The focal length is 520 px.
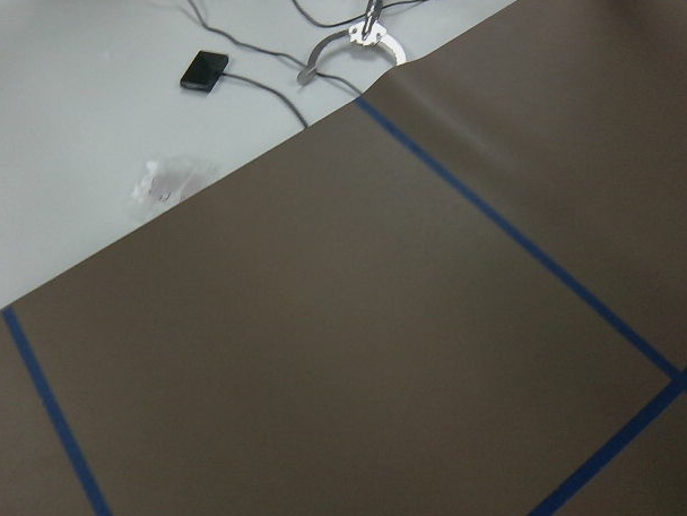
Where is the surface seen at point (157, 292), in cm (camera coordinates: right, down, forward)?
(-16.0, 3.0, 45.3)

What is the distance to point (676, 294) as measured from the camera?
41.8 cm

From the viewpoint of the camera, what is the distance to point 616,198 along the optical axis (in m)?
0.461

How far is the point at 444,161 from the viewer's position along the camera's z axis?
0.493 metres

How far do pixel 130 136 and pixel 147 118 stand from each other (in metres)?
0.033

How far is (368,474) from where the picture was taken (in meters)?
0.375

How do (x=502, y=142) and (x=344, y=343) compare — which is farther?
(x=502, y=142)

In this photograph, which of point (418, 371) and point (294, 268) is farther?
point (294, 268)

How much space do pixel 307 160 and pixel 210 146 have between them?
0.155 meters

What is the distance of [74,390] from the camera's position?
420mm

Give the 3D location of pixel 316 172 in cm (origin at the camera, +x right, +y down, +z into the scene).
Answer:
(-2.5, -8.1, 49.7)

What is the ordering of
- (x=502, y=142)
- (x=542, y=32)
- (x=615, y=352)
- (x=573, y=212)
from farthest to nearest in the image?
(x=542, y=32) > (x=502, y=142) > (x=573, y=212) > (x=615, y=352)

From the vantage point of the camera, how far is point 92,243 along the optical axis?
54.5cm

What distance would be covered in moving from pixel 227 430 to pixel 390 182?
255 mm

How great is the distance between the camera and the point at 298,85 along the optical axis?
641 mm

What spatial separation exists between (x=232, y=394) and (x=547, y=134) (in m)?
0.370

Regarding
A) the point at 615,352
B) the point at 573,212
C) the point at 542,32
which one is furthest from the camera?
the point at 542,32

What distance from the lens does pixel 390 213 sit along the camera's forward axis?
47.2 centimetres

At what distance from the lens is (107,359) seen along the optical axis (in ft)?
1.410

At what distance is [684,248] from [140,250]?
0.469m

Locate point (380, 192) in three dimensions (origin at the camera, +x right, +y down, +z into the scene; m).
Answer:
(0.034, -0.060, 0.482)

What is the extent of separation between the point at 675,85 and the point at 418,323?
360 mm

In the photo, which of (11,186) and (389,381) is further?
(11,186)
